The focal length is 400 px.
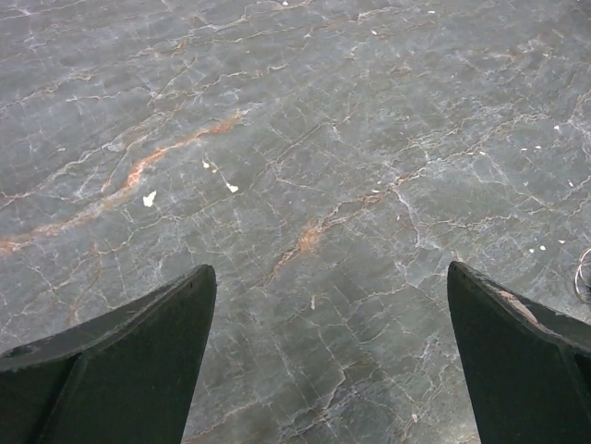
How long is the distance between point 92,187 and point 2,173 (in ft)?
0.181

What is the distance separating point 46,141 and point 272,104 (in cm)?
14.3

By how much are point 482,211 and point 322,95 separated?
133mm

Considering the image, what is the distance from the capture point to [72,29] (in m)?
0.318

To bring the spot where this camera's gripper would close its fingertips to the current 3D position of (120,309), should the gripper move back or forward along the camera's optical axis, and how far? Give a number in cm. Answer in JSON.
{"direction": "back", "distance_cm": 4.0}

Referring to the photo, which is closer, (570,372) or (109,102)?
(570,372)

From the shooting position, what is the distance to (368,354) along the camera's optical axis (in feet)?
0.630

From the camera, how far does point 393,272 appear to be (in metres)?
0.212

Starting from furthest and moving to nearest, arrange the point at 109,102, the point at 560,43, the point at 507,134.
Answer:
the point at 560,43 → the point at 109,102 → the point at 507,134

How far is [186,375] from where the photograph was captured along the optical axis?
0.406 feet

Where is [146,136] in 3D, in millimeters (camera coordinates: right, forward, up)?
(-94, 263, 54)

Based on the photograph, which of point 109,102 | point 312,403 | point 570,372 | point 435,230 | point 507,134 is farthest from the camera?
point 109,102

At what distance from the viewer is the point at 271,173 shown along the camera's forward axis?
24.7cm

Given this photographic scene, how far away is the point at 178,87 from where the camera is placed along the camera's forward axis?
285 millimetres

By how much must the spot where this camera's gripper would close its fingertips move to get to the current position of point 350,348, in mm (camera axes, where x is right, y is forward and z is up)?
(14, 45, -43)

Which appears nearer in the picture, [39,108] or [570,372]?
[570,372]

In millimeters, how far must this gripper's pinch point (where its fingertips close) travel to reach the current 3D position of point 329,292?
62

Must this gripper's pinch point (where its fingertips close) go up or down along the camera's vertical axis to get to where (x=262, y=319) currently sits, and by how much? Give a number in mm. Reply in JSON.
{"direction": "down", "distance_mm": 30}

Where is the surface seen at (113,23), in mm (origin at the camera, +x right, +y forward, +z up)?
(-139, 321, 152)

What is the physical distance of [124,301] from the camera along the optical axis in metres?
0.210

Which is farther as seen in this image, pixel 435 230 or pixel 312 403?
pixel 435 230

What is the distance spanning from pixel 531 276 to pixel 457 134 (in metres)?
0.104

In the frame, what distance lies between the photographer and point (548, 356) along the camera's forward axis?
7.5cm

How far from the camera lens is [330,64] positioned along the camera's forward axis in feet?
0.967

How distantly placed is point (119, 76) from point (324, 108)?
0.478ft

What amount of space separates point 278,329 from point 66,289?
0.362 feet

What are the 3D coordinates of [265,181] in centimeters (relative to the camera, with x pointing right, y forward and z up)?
(-1.7, 24.4, 2.4)
